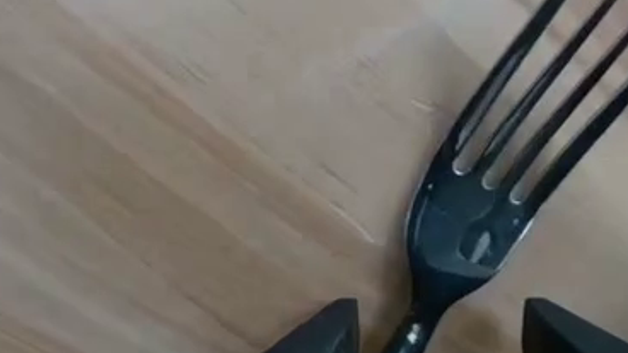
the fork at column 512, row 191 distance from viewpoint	0.101 m
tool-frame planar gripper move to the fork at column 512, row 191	Right 0.012 m, up 0.026 m
